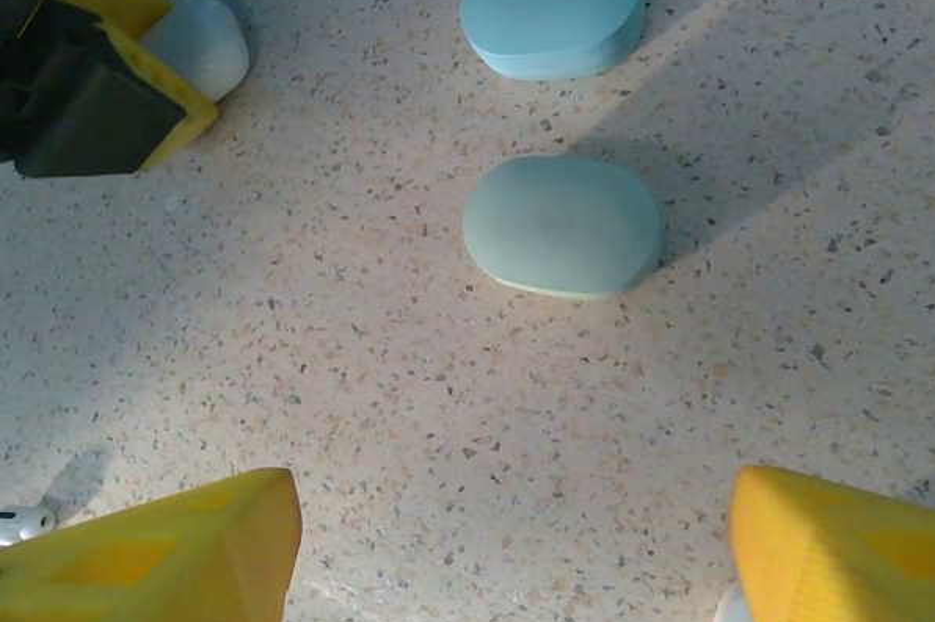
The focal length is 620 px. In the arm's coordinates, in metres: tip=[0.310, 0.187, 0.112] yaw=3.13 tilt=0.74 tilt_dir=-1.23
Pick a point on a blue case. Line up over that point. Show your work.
Blue case: at (552, 5)
Where the gripper would land: (612, 455)
Offset right in the image ≈ -0.008 m
Offset up in the image ≈ 0.137 m
Image right, in the arm's axes = (cos(yaw), sin(yaw)) = (cos(3.13), sin(3.13)) = (-1.000, 0.012)
Image up, in the arm's axes = (-sin(yaw), cos(yaw)) = (-0.012, -1.000)
Move = offset right · image right + offset up · image up = -0.008 · (-1.000, 0.012) + 0.137 · (-0.012, -1.000) = (0.006, -0.137) m
Target = tip + move = (0.310, 0.187) + (0.006, -0.137) = (0.316, 0.050) m
Distance to move = √(0.006² + (-0.137)²) = 0.137 m
Lined up already (within 0.02 m)? 0.137 ≥ 0.02, so no
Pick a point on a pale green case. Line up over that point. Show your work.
Pale green case: at (563, 223)
Where the gripper would land: (612, 455)
Offset right in the image ≈ -0.007 m
Offset up in the image ≈ 0.066 m
Image right, in the arm's axes = (cos(yaw), sin(yaw)) = (cos(3.13), sin(3.13)) = (-1.000, 0.012)
Image up, in the arm's axes = (-sin(yaw), cos(yaw)) = (-0.012, -1.000)
Move = offset right · image right + offset up · image up = -0.007 · (-1.000, 0.012) + 0.066 · (-0.012, -1.000) = (0.006, -0.066) m
Target = tip + move = (0.310, 0.187) + (0.006, -0.066) = (0.316, 0.121) m
Distance to move = √(0.006² + (-0.066)²) = 0.066 m
Lined up already (within 0.02 m)? 0.066 ≥ 0.02, so no
